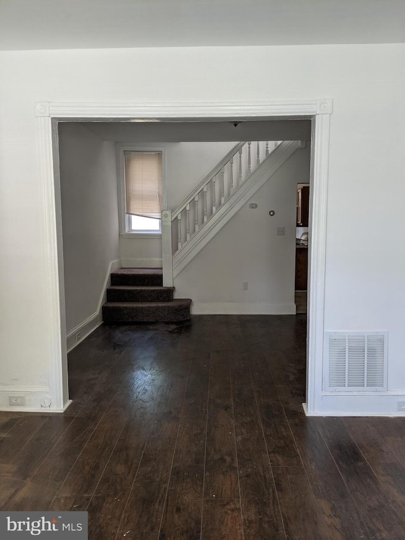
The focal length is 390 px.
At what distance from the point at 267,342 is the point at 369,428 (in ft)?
6.37

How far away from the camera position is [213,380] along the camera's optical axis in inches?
136

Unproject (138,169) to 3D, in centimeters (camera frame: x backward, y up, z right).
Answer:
(-668, 172, -110)

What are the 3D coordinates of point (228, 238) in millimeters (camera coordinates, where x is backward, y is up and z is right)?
(-5777, 459, 389)

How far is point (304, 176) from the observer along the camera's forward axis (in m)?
5.71

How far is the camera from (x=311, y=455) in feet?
7.67

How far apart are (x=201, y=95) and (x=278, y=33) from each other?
0.59 meters

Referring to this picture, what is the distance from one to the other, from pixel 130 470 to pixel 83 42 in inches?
103

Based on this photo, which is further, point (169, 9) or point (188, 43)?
point (188, 43)

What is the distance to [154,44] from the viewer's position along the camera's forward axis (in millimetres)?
2537

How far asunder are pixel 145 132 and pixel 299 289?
4226 millimetres

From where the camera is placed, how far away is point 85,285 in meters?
4.80

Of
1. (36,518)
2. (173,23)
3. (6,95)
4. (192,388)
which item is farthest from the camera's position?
(192,388)

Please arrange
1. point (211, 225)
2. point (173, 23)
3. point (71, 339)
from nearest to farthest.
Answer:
1. point (173, 23)
2. point (71, 339)
3. point (211, 225)

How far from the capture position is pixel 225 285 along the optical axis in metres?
5.85

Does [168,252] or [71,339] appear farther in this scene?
[168,252]

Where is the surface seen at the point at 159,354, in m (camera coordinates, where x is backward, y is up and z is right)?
(-4.11, -0.89, -0.46)

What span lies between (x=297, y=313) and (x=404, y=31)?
13.3 ft

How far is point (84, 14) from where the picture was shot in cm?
216

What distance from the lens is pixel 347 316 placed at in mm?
2756

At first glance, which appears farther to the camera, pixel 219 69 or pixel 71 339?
pixel 71 339

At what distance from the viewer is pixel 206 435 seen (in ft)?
8.44

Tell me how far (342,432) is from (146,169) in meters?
5.32
